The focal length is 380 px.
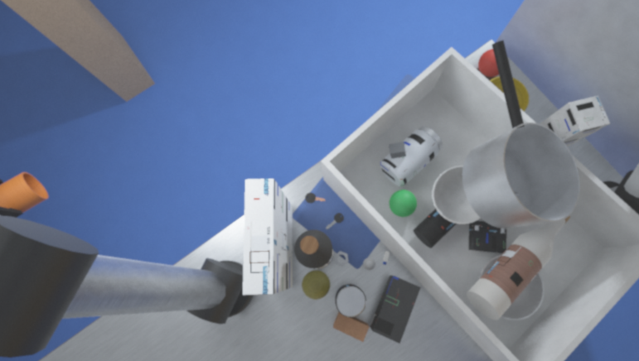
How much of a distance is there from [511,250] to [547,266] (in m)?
0.17

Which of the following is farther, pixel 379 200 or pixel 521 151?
pixel 379 200

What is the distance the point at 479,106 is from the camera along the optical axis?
898mm

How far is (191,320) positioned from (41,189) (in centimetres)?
45.2

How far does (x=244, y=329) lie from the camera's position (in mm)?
887

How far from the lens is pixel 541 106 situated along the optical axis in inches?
38.81

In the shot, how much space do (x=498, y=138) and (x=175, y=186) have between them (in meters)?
1.34

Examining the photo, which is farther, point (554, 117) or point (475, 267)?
point (475, 267)

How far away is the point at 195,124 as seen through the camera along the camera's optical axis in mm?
1709

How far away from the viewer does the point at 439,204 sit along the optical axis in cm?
85.9

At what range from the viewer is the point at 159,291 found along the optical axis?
1.853 ft

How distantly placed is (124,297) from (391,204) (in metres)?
0.59

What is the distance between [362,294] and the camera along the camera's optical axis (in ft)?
2.59

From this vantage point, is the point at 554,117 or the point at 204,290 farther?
the point at 554,117

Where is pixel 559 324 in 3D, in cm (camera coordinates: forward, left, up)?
(76.9, -50.6, -30.3)

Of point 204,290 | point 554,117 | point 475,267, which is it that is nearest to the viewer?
point 204,290

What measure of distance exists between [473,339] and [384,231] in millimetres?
342

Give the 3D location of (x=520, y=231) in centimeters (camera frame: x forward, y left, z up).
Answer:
(90.8, -49.7, -12.6)

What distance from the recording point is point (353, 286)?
81.2 cm

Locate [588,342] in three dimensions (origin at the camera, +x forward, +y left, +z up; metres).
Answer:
(1.419, -1.049, -0.632)

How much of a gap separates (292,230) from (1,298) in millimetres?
627

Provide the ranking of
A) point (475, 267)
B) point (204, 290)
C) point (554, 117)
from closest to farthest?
point (204, 290) → point (554, 117) → point (475, 267)

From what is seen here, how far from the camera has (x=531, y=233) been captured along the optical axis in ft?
2.65
